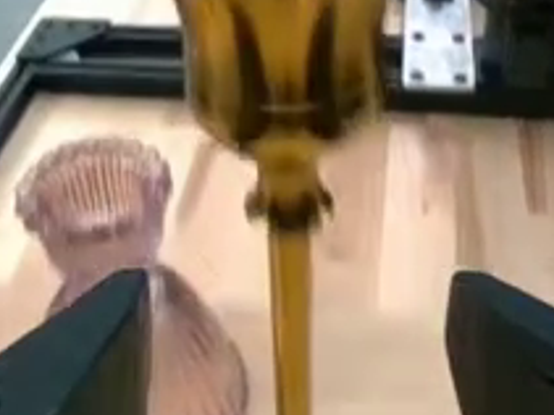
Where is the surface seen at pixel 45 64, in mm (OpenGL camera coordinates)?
(-179, 110, -642)

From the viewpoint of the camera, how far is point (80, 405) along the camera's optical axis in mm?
73

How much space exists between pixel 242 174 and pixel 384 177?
9.4 cm

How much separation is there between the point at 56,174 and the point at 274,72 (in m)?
0.142

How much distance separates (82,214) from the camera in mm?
222

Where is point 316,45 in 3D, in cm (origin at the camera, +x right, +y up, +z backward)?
(0.4, 1.9, -9.8)

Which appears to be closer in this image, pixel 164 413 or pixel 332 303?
pixel 164 413

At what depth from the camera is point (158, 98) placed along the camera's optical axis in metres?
0.634

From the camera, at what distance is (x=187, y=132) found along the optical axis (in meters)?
0.607

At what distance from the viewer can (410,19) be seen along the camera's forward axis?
2.178 feet

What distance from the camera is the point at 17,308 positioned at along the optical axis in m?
0.302

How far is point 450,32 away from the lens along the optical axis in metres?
0.650

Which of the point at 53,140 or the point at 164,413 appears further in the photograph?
the point at 53,140

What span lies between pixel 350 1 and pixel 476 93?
528 mm

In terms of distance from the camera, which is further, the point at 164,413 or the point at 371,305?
the point at 371,305

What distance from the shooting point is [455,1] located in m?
0.678

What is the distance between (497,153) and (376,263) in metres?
0.133

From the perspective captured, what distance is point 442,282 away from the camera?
1.656 ft

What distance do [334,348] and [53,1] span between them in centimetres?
43.1

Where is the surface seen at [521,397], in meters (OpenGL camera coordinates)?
(0.024, -0.019, -0.088)
